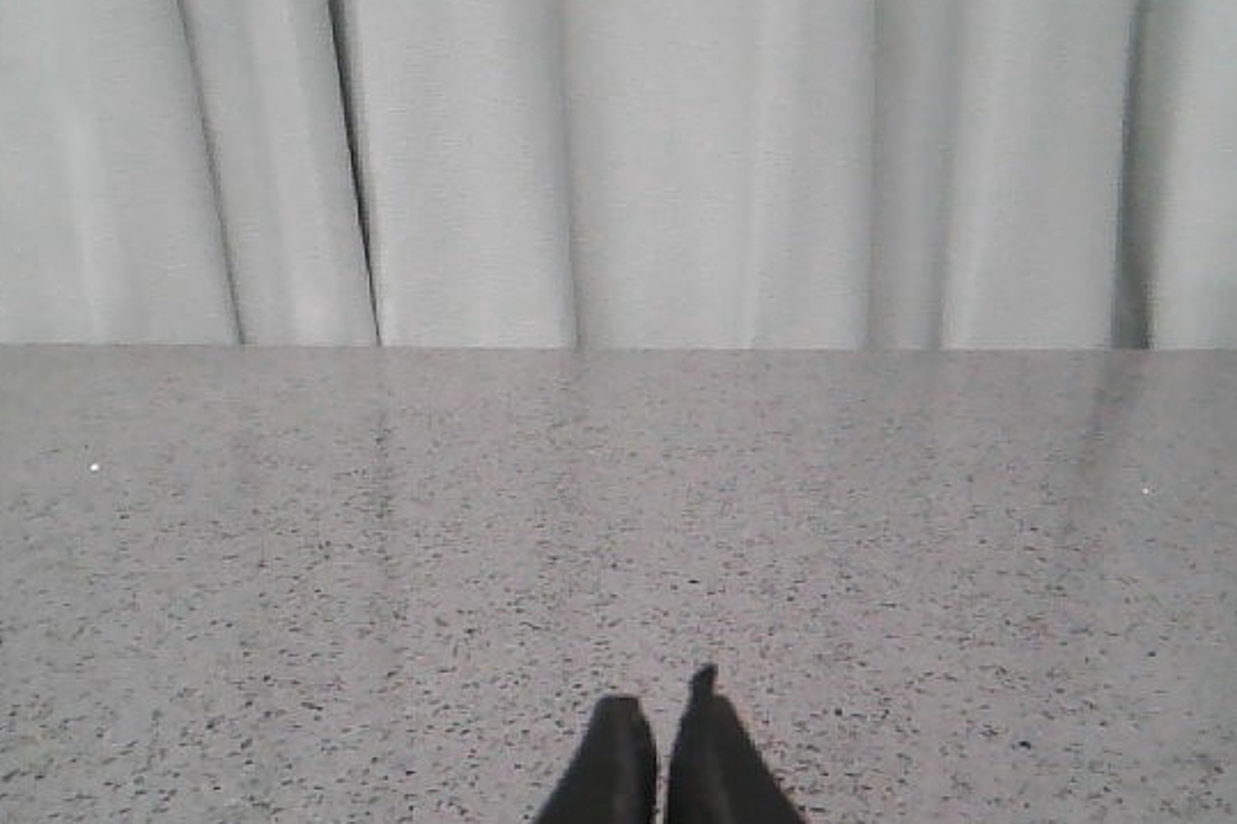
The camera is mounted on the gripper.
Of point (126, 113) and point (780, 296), point (780, 296) is lower.
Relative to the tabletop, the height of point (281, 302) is 2.2 cm.
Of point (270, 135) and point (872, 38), point (270, 135) is lower.
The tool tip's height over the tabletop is 9.4 cm.
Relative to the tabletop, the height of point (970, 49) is 15.1 cm.
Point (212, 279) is 3.5 cm above the tabletop.
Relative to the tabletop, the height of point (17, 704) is 0.0 cm.
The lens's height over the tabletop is 16.7 cm.
